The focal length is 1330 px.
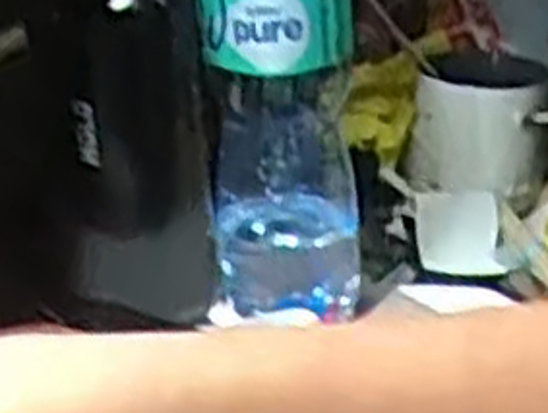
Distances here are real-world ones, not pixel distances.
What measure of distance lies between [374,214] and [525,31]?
0.568 feet

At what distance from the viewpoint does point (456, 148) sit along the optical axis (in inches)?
35.04

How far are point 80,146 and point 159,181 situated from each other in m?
0.052

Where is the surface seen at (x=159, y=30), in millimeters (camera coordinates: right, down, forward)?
(-58, -91, 677)

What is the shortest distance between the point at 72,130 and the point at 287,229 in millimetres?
144

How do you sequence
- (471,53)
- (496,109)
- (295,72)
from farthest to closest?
1. (471,53)
2. (496,109)
3. (295,72)

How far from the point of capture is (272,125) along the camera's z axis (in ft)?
2.323

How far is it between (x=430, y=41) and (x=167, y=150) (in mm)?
346

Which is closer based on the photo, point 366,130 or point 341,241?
point 341,241

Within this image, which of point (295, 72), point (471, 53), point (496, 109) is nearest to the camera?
point (295, 72)

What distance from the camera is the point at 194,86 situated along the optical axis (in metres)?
0.696

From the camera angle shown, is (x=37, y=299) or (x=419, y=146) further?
(x=419, y=146)

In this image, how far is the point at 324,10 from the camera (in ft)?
2.235

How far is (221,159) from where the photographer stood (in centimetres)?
72.3

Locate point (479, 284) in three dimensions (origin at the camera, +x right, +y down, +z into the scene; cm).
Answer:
(12.0, 4.5, 80.6)

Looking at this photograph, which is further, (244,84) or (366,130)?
(366,130)

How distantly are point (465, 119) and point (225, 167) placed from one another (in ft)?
0.701

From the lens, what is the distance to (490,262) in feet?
2.743

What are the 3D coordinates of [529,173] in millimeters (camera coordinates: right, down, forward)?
(165, -22, 890)

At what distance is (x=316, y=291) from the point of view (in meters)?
0.741

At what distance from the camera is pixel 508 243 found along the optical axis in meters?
0.831

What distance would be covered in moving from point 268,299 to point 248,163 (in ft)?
0.243

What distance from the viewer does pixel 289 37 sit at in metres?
0.663
